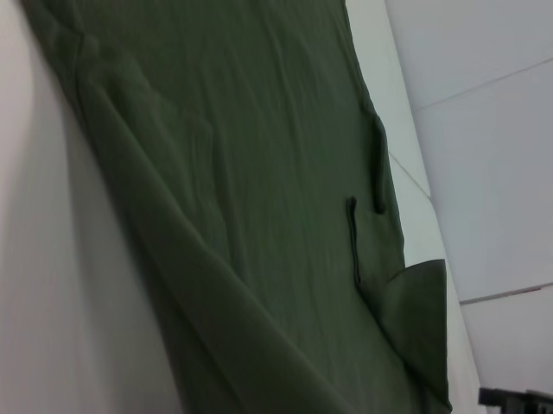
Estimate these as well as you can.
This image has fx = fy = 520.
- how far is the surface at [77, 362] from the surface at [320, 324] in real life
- The distance is about 20.8 centimeters.
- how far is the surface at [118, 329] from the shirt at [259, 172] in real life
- The distance is about 16.8 centimeters.
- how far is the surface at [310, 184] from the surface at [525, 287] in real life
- The distance is about 60.6 centimeters.
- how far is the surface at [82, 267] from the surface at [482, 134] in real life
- The distance is about 89.8 centimeters.
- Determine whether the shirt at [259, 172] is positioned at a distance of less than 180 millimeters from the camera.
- nope
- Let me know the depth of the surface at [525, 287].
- The surface at [525, 287] sits about 87.2 centimeters away.
